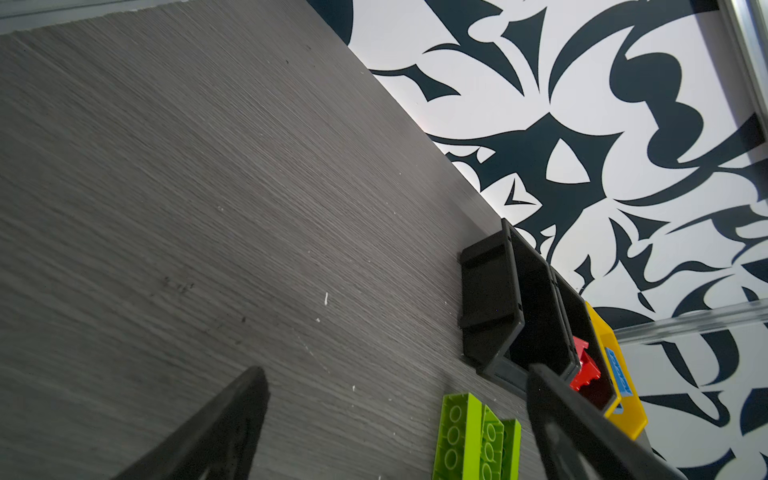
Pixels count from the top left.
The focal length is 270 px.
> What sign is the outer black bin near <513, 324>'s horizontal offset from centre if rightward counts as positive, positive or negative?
positive
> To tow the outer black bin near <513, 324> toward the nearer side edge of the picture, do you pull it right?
yes
